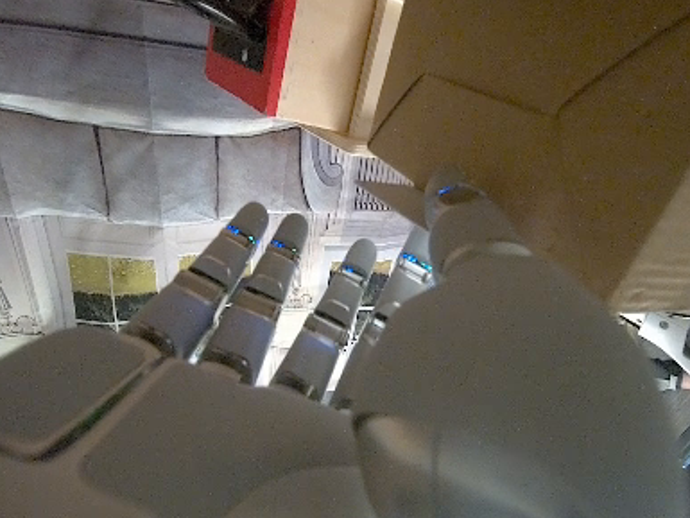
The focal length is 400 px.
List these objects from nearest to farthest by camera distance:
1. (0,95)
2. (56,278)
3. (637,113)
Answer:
1. (637,113)
2. (0,95)
3. (56,278)

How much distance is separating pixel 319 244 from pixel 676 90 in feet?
2.74

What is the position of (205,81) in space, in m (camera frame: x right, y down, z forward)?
(-0.230, -0.267, 0.688)

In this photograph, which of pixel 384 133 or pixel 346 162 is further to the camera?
pixel 346 162

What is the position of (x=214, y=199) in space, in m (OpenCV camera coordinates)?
(-0.247, -0.100, 0.770)

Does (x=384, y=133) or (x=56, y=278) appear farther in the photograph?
(x=56, y=278)

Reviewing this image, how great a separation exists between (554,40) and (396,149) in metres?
0.08

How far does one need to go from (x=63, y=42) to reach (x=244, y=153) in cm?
29.0

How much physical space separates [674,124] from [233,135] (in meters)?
0.72

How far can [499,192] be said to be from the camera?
14.1 cm

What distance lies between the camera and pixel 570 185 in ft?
0.39

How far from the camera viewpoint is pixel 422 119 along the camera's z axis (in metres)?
0.18

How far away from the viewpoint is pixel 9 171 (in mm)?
655

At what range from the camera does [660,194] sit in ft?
0.33

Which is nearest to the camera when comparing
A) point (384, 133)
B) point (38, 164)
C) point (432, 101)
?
point (432, 101)

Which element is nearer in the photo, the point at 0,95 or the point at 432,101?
the point at 432,101

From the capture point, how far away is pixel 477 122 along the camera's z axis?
0.15m

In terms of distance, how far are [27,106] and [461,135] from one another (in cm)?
72.2

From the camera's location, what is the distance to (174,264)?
30.82 inches

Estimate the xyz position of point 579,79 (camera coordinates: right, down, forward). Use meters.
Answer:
(0.068, -0.047, 0.119)

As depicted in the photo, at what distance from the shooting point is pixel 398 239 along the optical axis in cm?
98.4

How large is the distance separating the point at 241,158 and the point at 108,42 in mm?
244

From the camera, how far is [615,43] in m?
0.11
